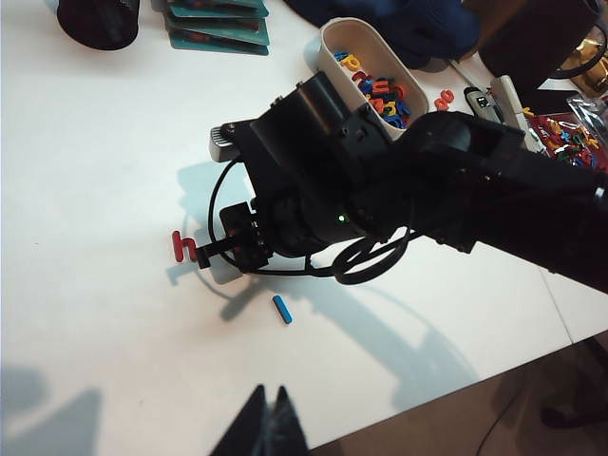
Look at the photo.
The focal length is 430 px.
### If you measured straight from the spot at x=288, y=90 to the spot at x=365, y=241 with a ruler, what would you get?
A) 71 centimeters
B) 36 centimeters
B

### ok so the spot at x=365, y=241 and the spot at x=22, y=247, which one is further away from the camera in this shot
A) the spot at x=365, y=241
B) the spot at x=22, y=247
B

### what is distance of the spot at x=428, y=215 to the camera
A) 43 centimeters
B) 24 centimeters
B

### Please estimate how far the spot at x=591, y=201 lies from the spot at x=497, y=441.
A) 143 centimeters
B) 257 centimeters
A

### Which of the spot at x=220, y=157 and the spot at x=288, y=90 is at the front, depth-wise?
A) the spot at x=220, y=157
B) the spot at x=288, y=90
A

